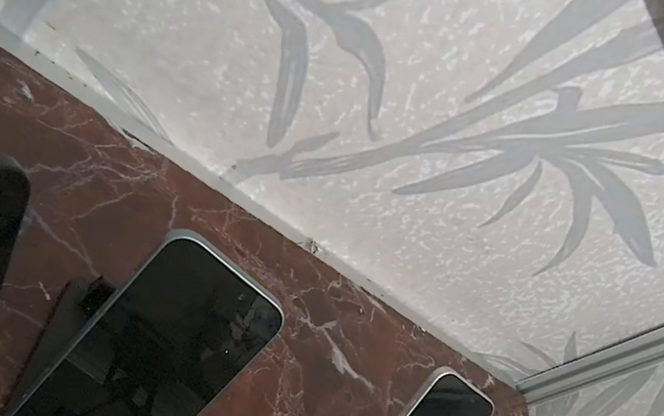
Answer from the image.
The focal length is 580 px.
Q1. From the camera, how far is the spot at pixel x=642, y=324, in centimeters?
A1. The spot at pixel x=642, y=324 sits about 80.0 cm away.

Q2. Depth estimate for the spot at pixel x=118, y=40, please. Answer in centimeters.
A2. The depth is 47.5 cm.

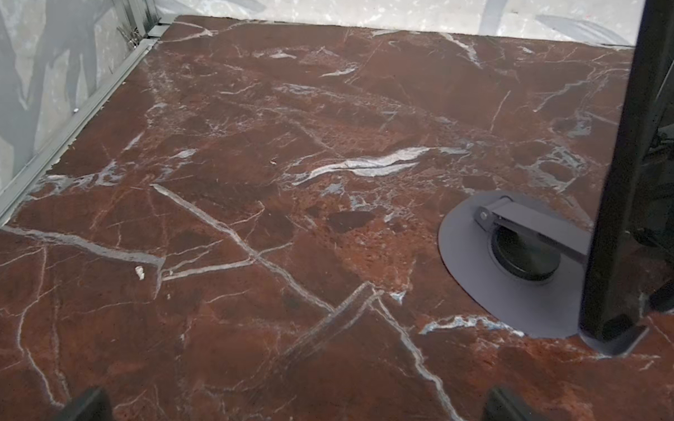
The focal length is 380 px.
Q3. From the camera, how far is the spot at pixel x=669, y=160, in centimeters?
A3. The spot at pixel x=669, y=160 sits about 13.4 cm away.

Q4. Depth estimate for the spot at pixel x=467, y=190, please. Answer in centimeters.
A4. The depth is 24.8 cm.

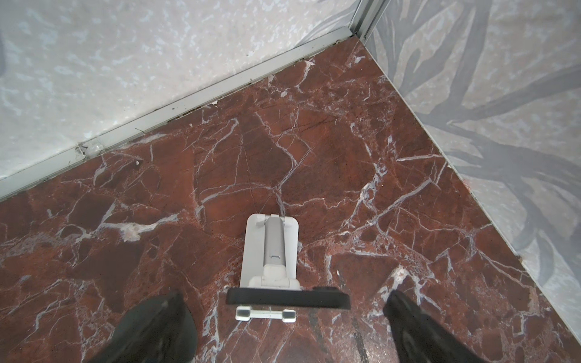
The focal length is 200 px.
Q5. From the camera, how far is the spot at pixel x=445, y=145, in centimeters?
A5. The spot at pixel x=445, y=145 sits about 37.5 cm away.

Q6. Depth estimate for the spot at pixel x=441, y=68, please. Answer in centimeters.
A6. The depth is 32.6 cm.

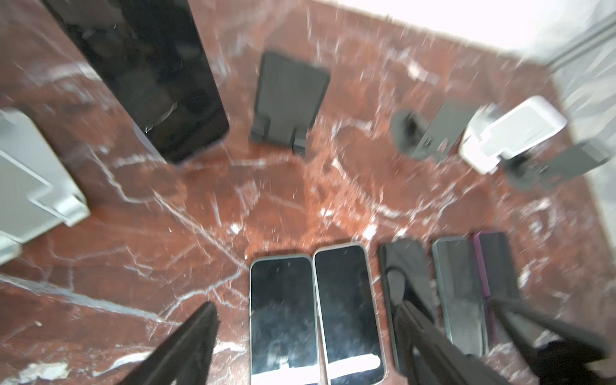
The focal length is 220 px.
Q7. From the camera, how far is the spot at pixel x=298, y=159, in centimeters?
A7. The spot at pixel x=298, y=159 sits about 28.8 cm away.

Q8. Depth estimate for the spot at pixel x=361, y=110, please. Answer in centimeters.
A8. The depth is 33.6 cm.

